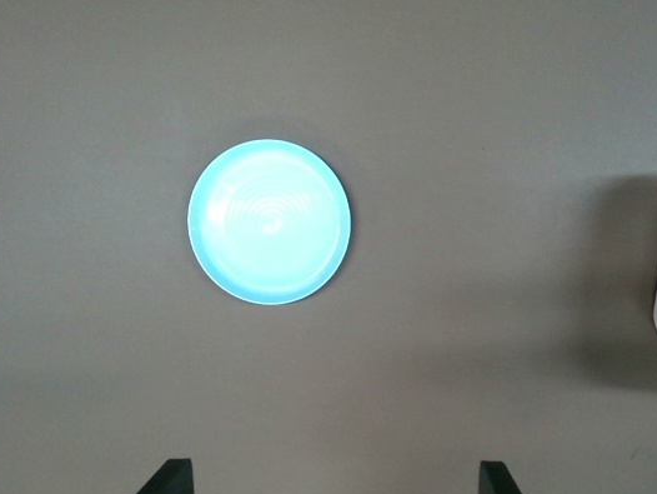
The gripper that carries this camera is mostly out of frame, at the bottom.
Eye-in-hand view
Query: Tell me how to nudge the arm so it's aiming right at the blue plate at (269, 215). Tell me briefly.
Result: 0.103 metres left and 0.131 metres up.
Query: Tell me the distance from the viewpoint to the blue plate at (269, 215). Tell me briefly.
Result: Roughly 0.563 metres from the viewpoint.
